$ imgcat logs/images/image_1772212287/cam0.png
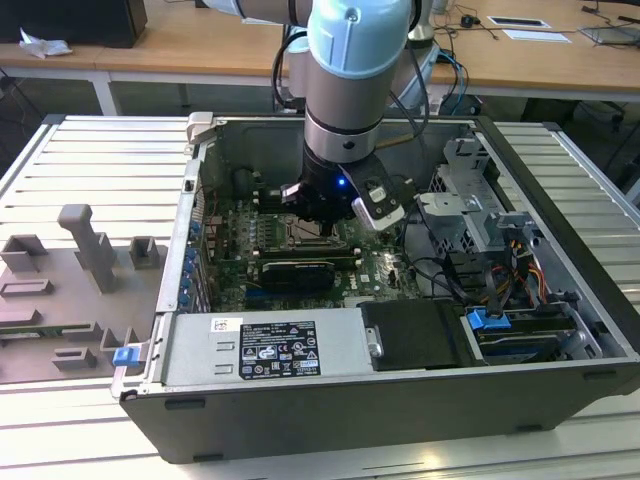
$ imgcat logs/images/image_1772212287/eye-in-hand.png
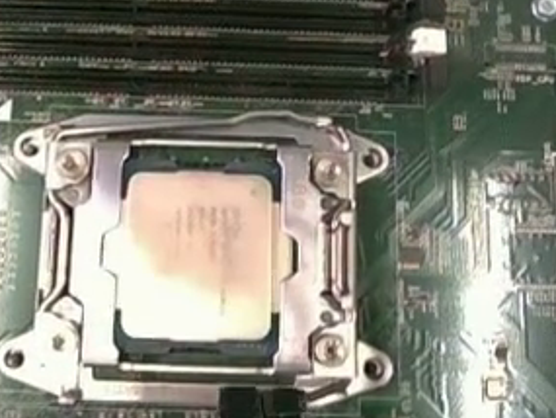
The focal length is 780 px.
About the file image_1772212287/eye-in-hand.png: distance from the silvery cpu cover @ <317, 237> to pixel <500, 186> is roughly 2 inches
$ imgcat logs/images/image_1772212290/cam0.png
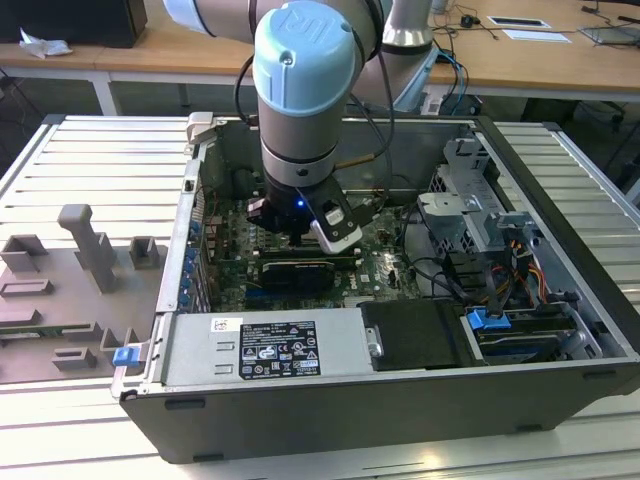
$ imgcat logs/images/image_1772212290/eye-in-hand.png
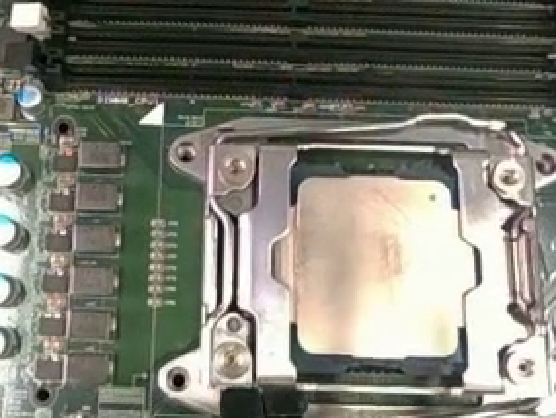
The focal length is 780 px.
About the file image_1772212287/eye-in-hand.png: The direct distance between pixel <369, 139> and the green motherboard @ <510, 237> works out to 2 inches.
